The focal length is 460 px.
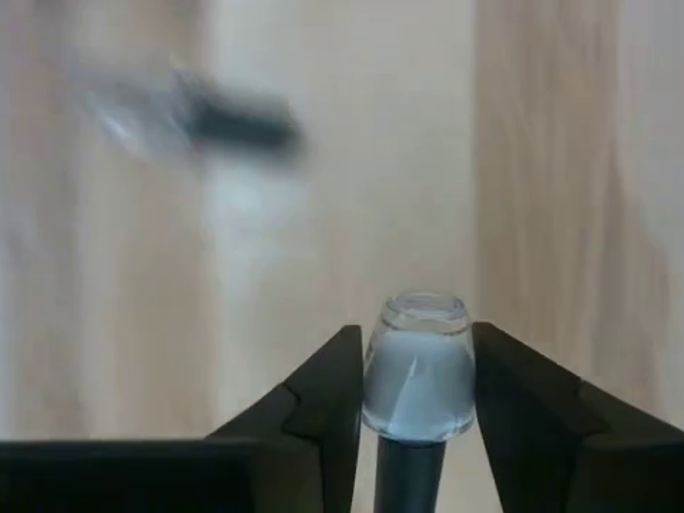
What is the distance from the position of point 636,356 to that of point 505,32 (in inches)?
4.83

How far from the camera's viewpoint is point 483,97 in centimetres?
15.7

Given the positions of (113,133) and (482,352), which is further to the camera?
(113,133)

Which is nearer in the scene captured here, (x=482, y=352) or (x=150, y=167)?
(x=482, y=352)

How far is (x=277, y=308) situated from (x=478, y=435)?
0.085 m

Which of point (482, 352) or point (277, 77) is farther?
point (277, 77)

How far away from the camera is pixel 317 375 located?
0.254 feet

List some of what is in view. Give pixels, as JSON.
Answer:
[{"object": "clear bottle", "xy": [418, 384]}]

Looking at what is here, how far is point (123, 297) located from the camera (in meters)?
0.173

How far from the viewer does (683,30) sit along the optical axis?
148 millimetres

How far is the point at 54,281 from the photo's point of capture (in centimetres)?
17.5

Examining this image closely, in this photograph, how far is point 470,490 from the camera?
162mm

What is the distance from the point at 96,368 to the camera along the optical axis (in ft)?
0.575

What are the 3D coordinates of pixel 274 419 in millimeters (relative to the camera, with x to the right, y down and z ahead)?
(-9, 22, 63)

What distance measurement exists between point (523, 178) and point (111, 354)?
0.161 metres

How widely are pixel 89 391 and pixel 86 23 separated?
5.22 inches

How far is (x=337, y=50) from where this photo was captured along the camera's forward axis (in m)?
0.162

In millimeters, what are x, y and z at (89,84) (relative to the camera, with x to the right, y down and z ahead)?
(-90, -61, 171)
